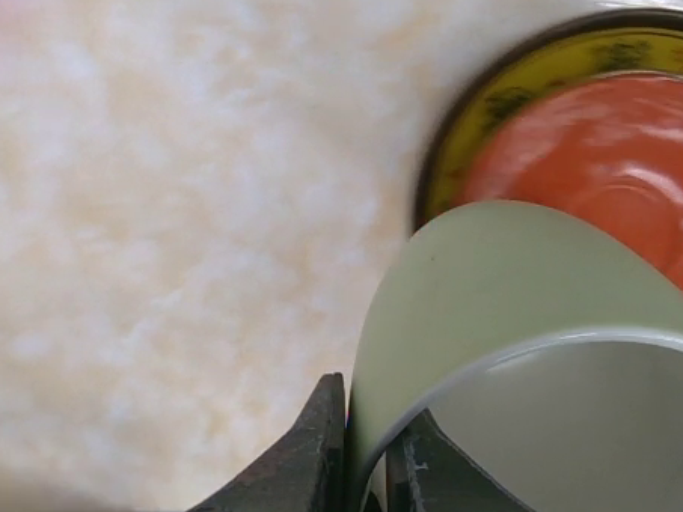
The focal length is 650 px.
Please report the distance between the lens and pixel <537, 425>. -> Roughly 15.8 cm
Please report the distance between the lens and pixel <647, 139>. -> Roughly 21.6 cm
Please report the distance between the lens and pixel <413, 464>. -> Roughly 8.9 cm
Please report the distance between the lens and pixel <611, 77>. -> Roughly 21.5 cm
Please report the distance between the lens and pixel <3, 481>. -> Roughly 39.5 cm
